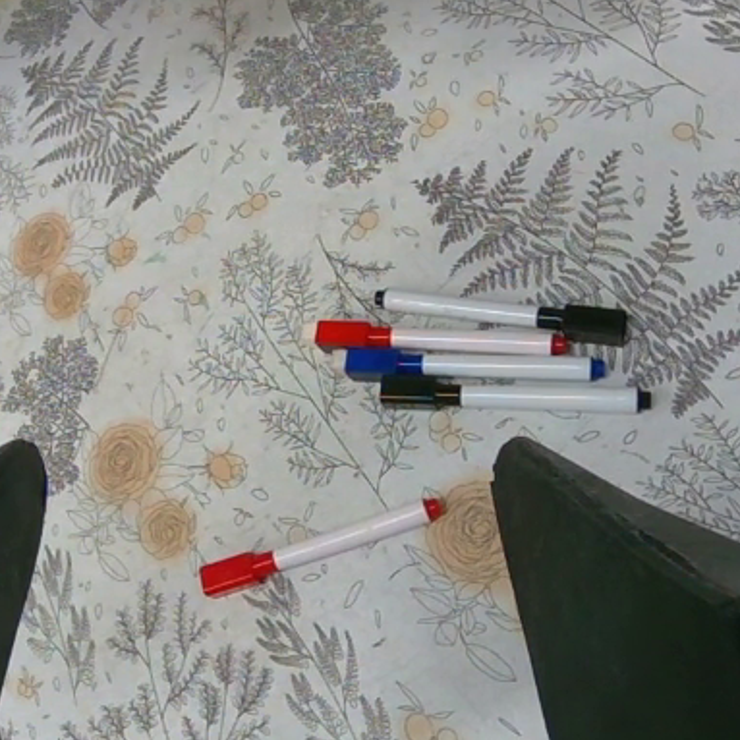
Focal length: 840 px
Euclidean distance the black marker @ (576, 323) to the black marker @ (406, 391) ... 7.3cm.
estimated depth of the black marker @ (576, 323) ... 33.1cm.
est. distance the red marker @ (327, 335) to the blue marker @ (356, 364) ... 1.9cm.
